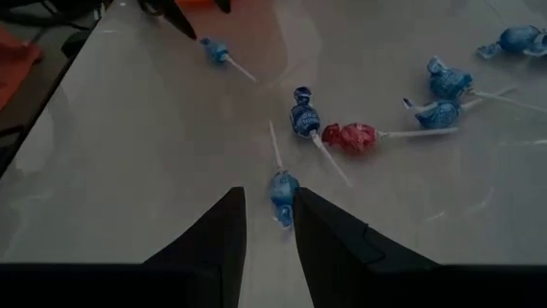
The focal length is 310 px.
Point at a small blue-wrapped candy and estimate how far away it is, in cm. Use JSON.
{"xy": [449, 79], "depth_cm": 21.5}
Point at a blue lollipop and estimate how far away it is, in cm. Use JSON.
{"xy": [304, 119], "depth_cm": 22.0}
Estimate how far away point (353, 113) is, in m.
0.234
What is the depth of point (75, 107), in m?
0.313
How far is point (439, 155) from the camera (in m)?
0.197
